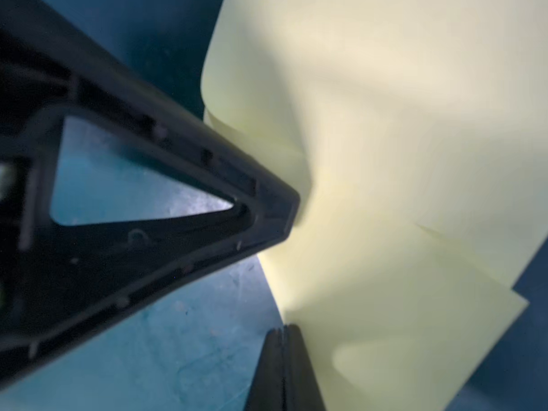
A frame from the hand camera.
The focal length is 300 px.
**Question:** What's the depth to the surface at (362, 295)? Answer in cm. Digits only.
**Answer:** 9.4

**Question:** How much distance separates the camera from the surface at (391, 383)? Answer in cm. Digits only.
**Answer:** 10.0

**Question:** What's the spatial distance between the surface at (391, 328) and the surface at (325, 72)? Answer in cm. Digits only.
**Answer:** 7.3

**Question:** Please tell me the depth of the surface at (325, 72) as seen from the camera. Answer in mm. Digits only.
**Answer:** 79

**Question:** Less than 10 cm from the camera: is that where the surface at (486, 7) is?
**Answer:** yes

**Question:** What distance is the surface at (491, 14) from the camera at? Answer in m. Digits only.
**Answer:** 0.063

